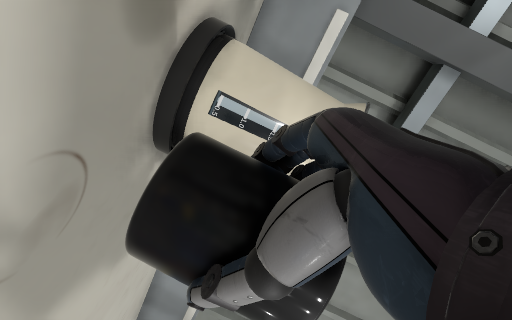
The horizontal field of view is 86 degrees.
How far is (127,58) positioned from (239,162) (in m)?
0.127

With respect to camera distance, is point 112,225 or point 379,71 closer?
point 112,225

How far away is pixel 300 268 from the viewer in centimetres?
8.0

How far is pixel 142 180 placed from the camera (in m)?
0.344

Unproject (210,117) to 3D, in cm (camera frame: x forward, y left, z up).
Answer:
(28.6, 4.8, 4.5)

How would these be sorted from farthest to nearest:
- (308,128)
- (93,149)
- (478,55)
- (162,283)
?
(162,283)
(478,55)
(93,149)
(308,128)

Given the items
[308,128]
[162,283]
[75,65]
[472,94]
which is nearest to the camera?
[308,128]

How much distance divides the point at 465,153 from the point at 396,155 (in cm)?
1.5

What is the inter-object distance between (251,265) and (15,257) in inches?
7.19

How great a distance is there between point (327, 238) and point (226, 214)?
0.183ft

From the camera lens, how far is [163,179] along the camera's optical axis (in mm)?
120

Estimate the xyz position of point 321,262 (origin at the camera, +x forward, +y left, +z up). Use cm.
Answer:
(7.8, -1.9, -2.9)

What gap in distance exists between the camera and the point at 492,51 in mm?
549

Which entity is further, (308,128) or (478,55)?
(478,55)

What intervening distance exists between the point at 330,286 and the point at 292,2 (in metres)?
0.544

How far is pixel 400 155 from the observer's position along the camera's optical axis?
6.5cm

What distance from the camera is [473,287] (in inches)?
1.46

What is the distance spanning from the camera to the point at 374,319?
94.2 centimetres

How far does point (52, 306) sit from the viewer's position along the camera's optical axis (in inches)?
10.42

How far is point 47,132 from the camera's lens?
157mm

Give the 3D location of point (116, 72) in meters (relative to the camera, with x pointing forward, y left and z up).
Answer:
(0.192, 0.098, 0.062)

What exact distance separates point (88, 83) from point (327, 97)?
244mm

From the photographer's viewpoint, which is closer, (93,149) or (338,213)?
(338,213)
